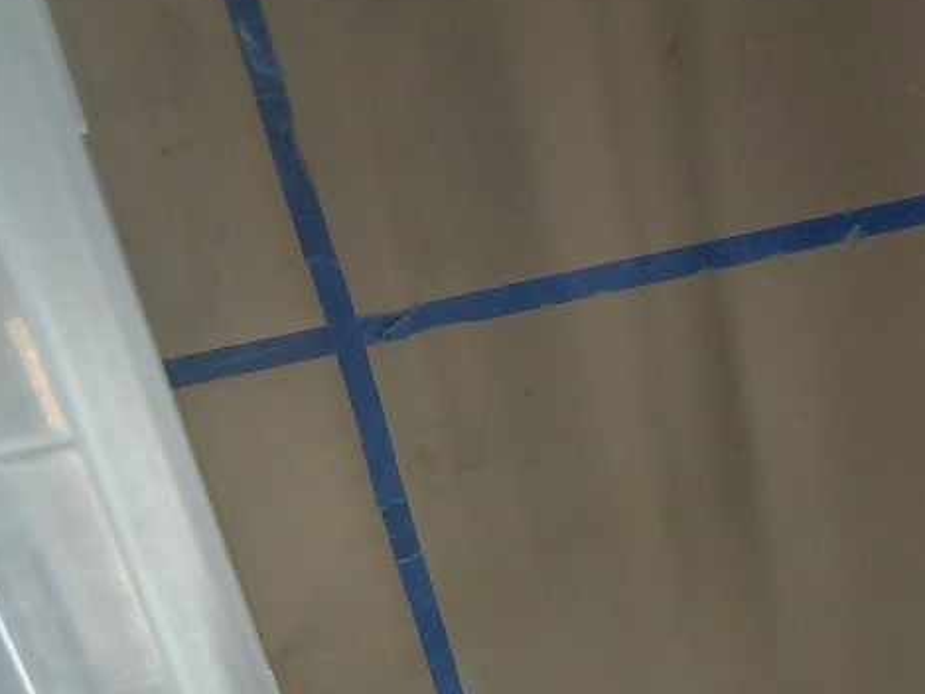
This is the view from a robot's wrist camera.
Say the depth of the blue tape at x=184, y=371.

It's 0.303 meters away.

